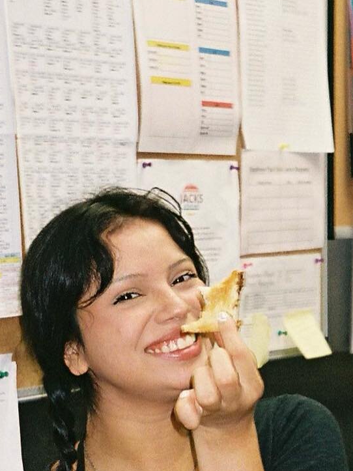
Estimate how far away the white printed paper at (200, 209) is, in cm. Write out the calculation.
Edge pixels: (210, 159), (210, 283)
Actual size ≈ 20.6 cm
Size in pixels = 283 − 159 = 124 px
Focal length ≈ 1240 px
Depth = focal length × actual size ÷ size in pixels = 1240 × 20.6 ÷ 124 = 206.0 cm
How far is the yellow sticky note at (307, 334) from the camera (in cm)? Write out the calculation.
Edge pixels: (293, 310), (315, 358)
Actual size ≈ 9.7 cm
Size in pixels = √((315 − 293)² + (358 − 310)²) = 53 px
Depth = focal length × actual size ÷ size in pixels = 1240 × 9.7 ÷ 53 = 226.9 cm
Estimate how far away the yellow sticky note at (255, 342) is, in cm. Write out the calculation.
Edge pixels: (248, 315), (266, 362)
Actual size ≈ 8.7 cm
Size in pixels = √((266 − 248)² + (362 − 315)²) = 50 px
Depth = focal length × actual size ÷ size in pixels = 1240 × 8.7 ÷ 50 = 215.8 cm
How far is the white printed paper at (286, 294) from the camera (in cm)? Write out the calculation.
Edge pixels: (281, 254), (281, 356)
Actual size ≈ 18.4 cm
Size in pixels = 356 − 254 = 102 px
Depth = focal length × actual size ÷ size in pixels = 1240 × 18.4 ÷ 102 = 223.7 cm
